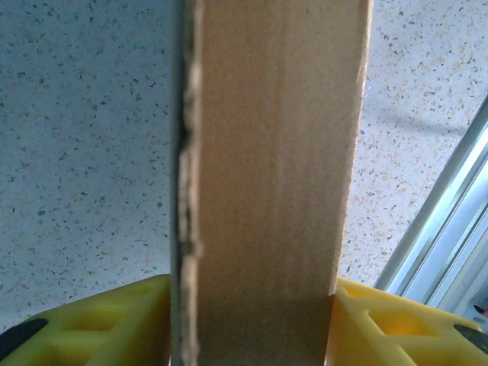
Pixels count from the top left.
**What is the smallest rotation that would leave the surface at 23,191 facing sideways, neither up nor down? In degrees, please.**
90 deg

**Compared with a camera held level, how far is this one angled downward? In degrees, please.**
73 deg

